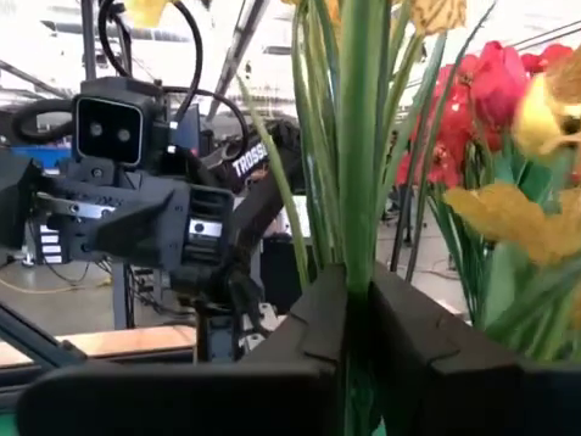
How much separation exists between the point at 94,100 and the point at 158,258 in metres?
0.114

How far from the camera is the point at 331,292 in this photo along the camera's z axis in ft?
0.270

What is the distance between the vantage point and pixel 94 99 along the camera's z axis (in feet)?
0.866

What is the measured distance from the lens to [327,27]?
0.324ft

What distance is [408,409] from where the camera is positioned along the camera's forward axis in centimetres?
6.7

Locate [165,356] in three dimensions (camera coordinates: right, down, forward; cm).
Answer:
(-15.2, 16.9, 48.6)

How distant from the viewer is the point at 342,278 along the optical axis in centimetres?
9.2

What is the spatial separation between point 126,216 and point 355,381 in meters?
0.193

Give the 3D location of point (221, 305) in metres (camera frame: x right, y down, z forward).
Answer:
(-0.076, 0.096, 0.438)

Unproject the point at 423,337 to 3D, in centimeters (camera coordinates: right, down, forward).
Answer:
(2.2, 2.0, 6.4)

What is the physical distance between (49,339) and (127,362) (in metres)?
0.087

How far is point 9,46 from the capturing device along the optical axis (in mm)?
3173

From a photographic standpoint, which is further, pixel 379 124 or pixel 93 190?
pixel 93 190

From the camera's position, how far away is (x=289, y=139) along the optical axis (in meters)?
0.540

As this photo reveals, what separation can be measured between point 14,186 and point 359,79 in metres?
0.229

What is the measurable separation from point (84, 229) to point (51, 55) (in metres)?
3.745

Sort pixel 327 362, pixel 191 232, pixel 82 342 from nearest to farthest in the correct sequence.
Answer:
pixel 327 362 → pixel 191 232 → pixel 82 342

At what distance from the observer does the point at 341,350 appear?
64 mm

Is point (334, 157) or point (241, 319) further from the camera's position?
point (241, 319)

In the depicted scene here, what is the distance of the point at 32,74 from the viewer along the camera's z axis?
10.631ft

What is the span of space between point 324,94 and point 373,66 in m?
0.017

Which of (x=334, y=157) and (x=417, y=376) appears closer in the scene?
(x=417, y=376)

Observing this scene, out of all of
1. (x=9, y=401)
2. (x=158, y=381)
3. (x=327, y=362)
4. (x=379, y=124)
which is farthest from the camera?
(x=9, y=401)
